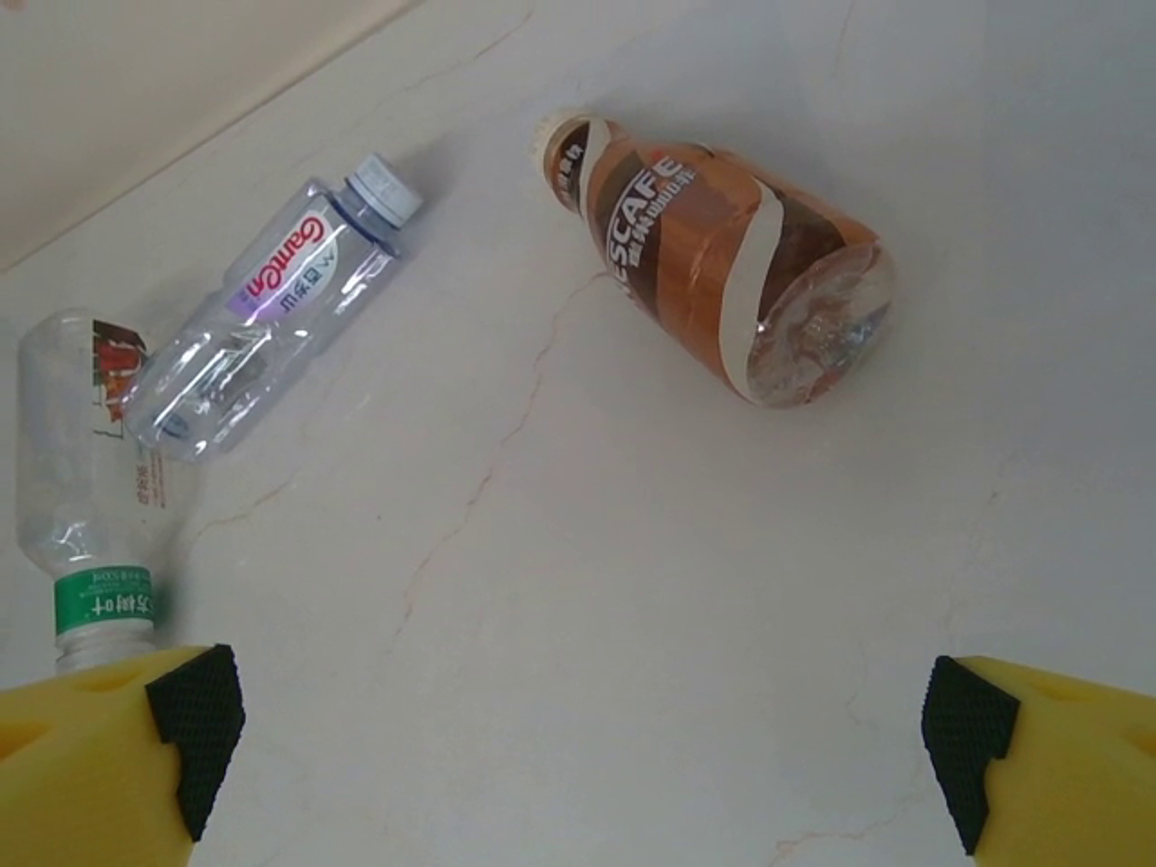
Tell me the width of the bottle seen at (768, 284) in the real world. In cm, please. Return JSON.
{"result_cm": 5.3}
